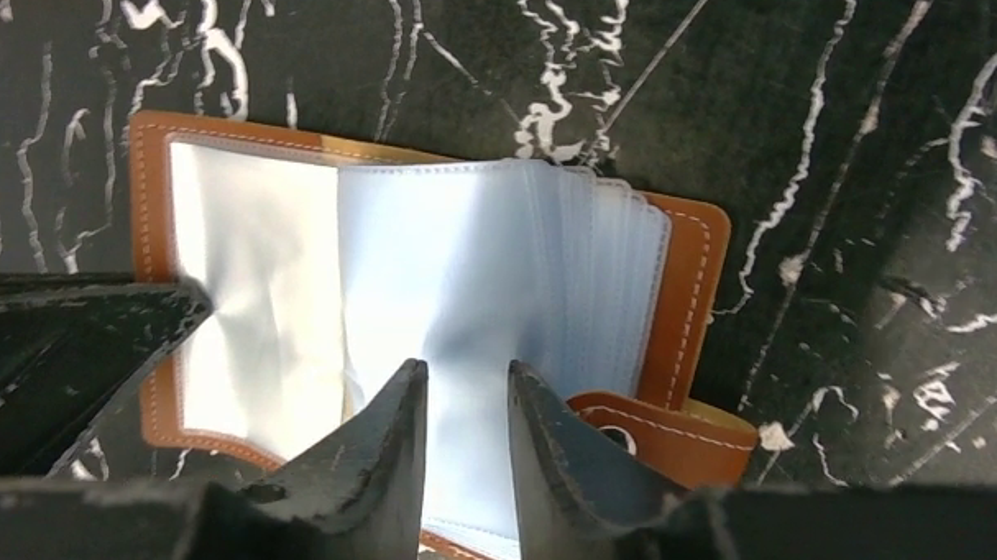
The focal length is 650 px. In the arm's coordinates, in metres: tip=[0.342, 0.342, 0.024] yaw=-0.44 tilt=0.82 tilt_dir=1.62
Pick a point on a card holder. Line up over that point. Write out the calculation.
Card holder: at (615, 286)
Where the gripper would land: (482, 374)
Gap right in the image ≈ 0.030 m
Gap up in the image ≈ 0.022 m
Image right, in the arm's axes = (cos(yaw), sin(yaw)) = (cos(-0.44), sin(-0.44)) = (0.905, -0.426)
Image up, in the arm's axes = (-sin(yaw), cos(yaw)) = (0.426, 0.905)
Move = gap right × image right + gap up × image up = 0.030 × (0.905, -0.426) + 0.022 × (0.426, 0.905) = (0.037, 0.007) m
Goal = tip + move = (0.342, 0.342) + (0.037, 0.007) = (0.379, 0.349) m
Distance to move = √(0.037² + 0.007²) = 0.038 m
Lined up before moving (within 0.02 m)? 0.038 ≥ 0.02, so no
